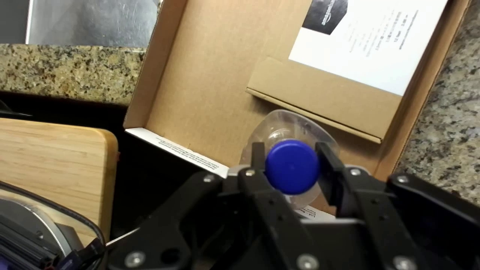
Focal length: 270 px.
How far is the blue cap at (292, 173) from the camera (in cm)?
14.7
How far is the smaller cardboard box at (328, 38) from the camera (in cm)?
29.3
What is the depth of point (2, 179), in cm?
35.9
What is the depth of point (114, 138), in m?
0.323
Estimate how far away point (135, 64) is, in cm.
42.6
